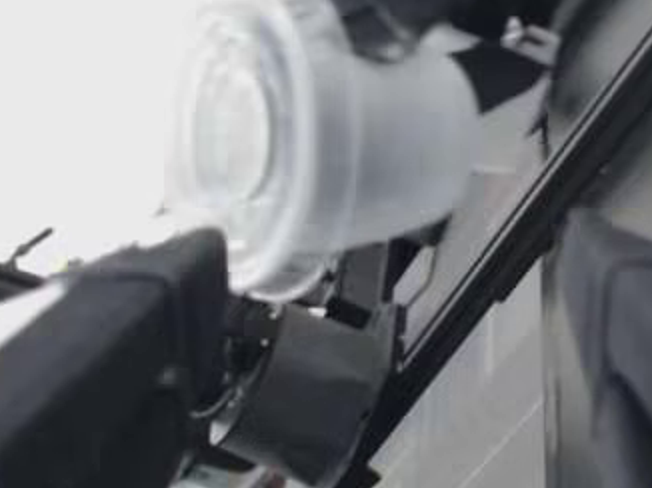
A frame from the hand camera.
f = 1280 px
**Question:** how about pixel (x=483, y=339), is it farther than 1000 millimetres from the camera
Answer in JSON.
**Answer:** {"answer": false}

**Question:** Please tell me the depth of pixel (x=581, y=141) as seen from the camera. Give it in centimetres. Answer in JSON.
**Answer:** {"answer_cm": 65.4}

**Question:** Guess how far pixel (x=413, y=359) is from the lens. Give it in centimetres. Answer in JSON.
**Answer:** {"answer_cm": 75.2}

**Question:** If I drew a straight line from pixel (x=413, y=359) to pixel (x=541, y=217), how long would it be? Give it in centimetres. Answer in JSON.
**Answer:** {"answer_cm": 12.5}

